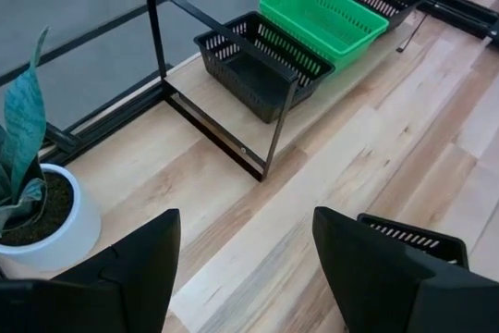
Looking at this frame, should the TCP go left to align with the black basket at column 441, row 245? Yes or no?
no

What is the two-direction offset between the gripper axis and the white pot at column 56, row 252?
left 17.3 centimeters; down 12.5 centimeters

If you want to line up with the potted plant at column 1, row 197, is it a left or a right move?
left

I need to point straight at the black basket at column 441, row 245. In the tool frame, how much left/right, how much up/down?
right 23.2 centimeters; down 13.3 centimeters

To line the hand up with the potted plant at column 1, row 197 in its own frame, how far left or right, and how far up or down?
left 18.9 centimeters; down 4.9 centimeters

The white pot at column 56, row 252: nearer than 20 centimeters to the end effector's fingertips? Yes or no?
no

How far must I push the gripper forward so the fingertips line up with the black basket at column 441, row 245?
about 18.0 centimeters

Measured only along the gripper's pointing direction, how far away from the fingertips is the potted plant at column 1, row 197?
about 12.3 centimeters

